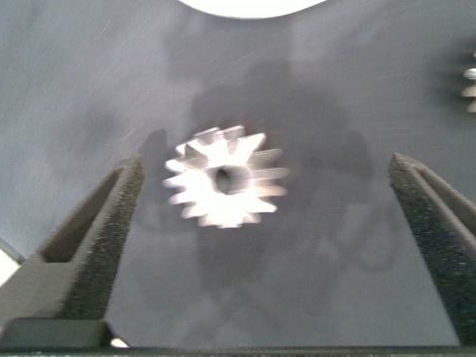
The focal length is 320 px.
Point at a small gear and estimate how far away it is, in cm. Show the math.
Location: (233, 202)
Opposite edges: (226, 129), (226, 227)
Size in pixels = 227 − 129 = 98 px
True size ≈ 5.4 cm
Distance from the camera = focal length × true size ÷ size in pixels = 320 × 5.4 ÷ 98 = 17.6 cm
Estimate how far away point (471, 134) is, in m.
0.161
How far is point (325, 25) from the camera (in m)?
0.145
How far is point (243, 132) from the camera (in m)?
0.165
